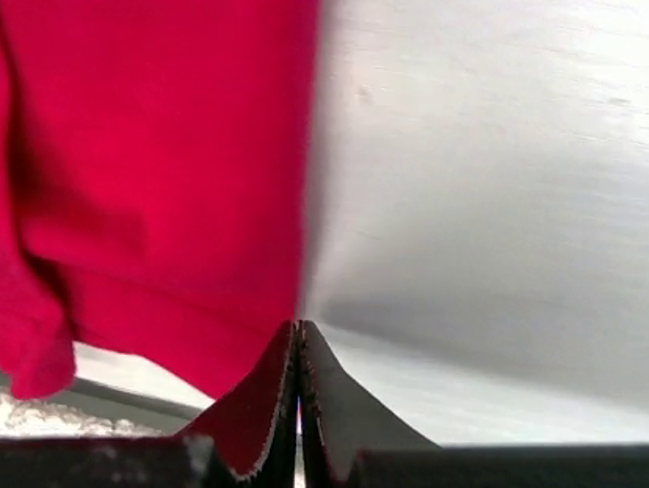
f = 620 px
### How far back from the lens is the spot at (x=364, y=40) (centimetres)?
11.9 centimetres

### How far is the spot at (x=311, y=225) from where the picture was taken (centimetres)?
14.4 centimetres

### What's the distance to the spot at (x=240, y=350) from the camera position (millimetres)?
161 millimetres

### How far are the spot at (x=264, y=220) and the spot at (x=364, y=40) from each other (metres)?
0.044 metres

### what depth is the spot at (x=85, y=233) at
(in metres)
0.148 metres

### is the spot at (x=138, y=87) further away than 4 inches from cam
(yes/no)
yes

